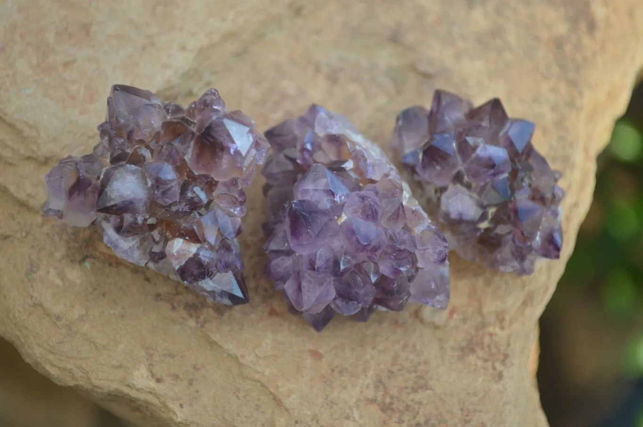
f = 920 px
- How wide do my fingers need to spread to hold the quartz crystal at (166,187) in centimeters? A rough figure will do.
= 6
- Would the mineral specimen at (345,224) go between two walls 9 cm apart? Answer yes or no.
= yes
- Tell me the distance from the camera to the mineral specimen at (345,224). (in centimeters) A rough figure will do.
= 24
